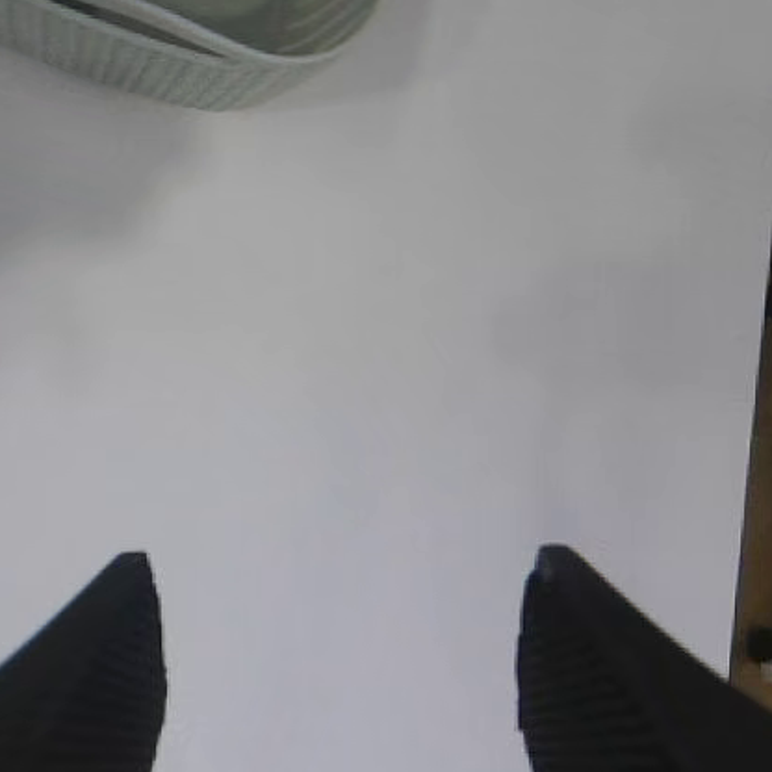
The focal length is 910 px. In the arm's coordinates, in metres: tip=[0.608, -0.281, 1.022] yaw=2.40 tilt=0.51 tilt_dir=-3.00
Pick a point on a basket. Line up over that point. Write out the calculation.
Basket: at (179, 39)
Going straight down, the gripper lands at: (118, 430)
Error right in the image: about 0.013 m
Error up in the image: about 0.125 m
Image right, in the arm's axes = (cos(yaw), sin(yaw)) = (cos(2.40), sin(2.40)) = (-0.737, 0.675)
Image up, in the arm's axes = (-sin(yaw), cos(yaw)) = (-0.675, -0.737)
Move = error right * image right + error up * image up = 0.013 * (-0.737, 0.675) + 0.125 * (-0.675, -0.737) = (-0.094, -0.083) m
New position = tip + move = (0.608, -0.281) + (-0.094, -0.083) = (0.514, -0.364) m
Length of the move = sqrt((-0.094)^2 + (-0.083)^2) = 0.125 m
Lined up before the move (within 0.02 m)? 0.125 >= 0.02, so no
